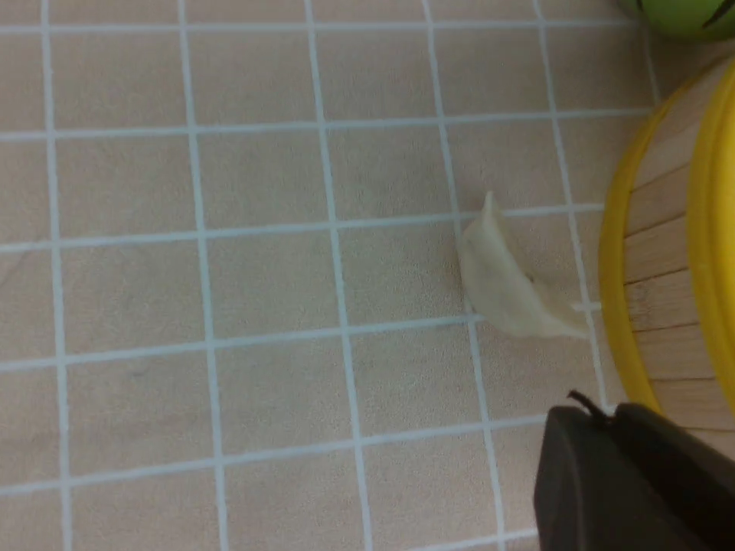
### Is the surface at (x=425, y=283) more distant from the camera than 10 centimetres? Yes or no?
Yes.

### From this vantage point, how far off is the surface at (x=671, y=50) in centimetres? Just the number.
29.9

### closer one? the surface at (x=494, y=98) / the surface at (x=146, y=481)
surface at (x=146, y=481)

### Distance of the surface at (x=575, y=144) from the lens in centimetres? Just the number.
28.1

